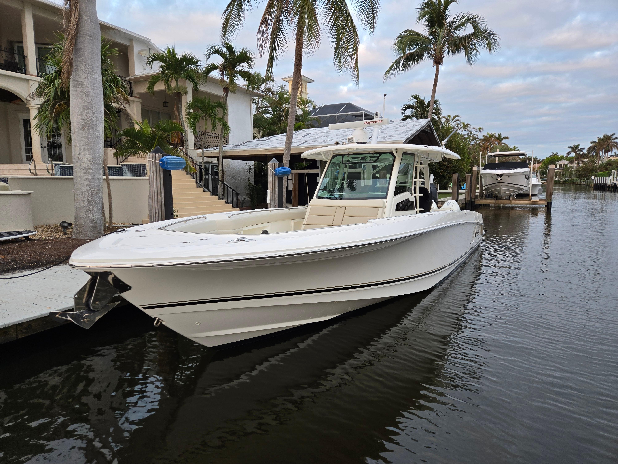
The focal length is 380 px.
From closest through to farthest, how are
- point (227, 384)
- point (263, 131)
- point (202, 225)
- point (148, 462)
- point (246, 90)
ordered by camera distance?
point (148, 462) < point (227, 384) < point (202, 225) < point (246, 90) < point (263, 131)

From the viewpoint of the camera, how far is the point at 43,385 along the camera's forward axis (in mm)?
3408

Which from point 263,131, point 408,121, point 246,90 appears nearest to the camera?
point 408,121

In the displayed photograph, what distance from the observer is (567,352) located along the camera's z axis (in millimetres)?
3971

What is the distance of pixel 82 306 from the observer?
3256mm

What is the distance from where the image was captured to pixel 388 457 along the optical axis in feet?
8.54

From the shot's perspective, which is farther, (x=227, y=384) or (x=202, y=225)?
(x=202, y=225)

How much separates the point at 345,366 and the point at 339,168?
315cm

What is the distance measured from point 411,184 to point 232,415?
441 cm

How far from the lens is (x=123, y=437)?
2.79 m

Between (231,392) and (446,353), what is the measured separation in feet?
7.42

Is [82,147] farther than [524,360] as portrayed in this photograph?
Yes

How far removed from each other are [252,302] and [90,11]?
23.0 ft

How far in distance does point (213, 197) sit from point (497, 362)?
36.6ft

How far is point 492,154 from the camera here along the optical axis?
2255 centimetres

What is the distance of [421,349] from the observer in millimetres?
4164

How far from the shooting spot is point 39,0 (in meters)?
12.8

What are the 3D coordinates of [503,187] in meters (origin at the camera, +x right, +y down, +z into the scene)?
(10.46, -2.40, 20.38)

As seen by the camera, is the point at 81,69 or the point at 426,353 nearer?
the point at 426,353

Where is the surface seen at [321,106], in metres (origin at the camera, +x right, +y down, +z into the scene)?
(0.95, -9.59, 28.97)

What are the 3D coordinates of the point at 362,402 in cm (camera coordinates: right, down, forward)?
(45, 144, 319)

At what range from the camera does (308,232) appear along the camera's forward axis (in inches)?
151

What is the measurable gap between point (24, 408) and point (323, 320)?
2.76 m
